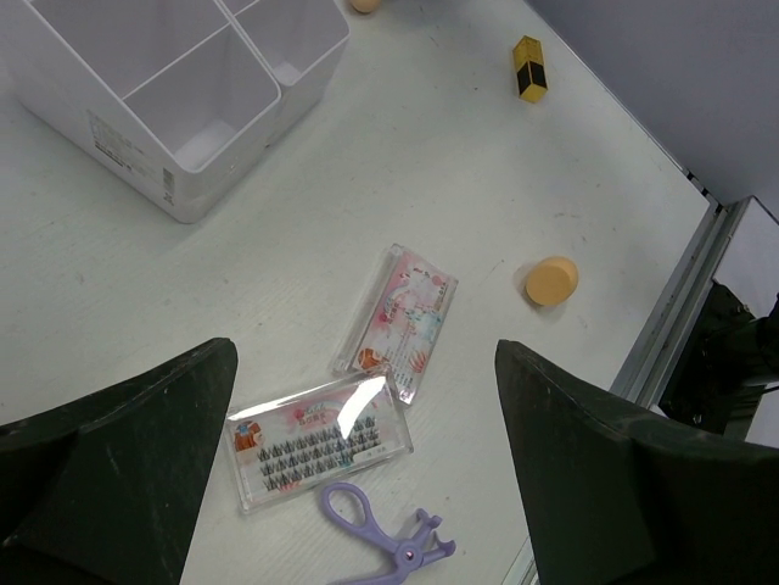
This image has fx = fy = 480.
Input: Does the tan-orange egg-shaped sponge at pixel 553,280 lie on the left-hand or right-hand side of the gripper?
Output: Right
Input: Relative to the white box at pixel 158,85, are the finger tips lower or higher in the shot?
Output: Lower
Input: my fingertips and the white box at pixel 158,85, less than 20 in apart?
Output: Yep
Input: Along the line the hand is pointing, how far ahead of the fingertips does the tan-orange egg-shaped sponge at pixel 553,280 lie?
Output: ~7.7 in
